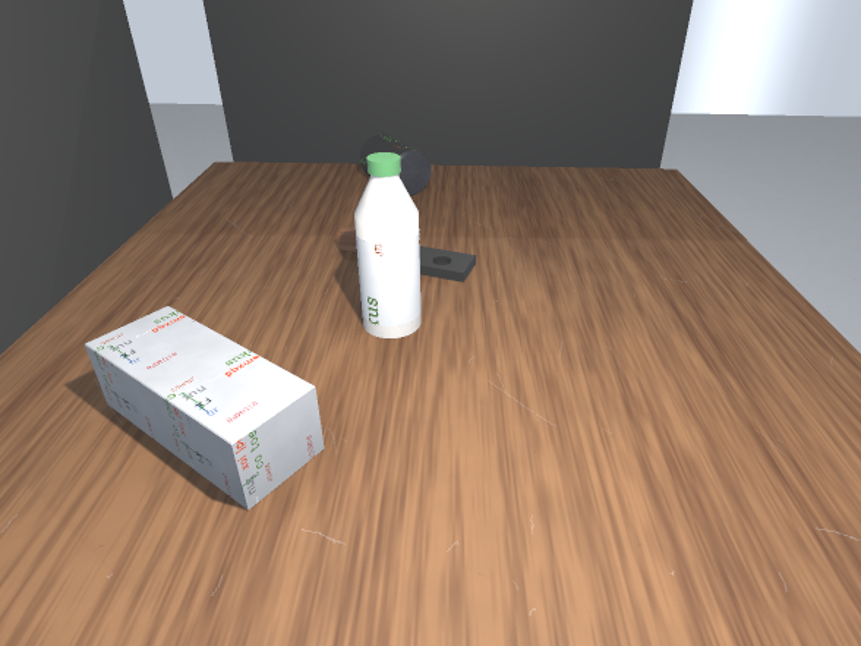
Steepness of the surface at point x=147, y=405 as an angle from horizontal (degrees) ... 90
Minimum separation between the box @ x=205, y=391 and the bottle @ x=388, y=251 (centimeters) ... 13.8
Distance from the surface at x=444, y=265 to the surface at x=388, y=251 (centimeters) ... 16.4
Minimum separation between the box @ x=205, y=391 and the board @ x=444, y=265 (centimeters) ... 26.1
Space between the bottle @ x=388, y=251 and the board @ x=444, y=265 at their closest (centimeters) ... 7.5
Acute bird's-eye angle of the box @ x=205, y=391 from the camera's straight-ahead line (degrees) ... 52
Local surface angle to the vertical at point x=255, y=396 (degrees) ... 90
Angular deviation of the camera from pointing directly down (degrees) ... 56
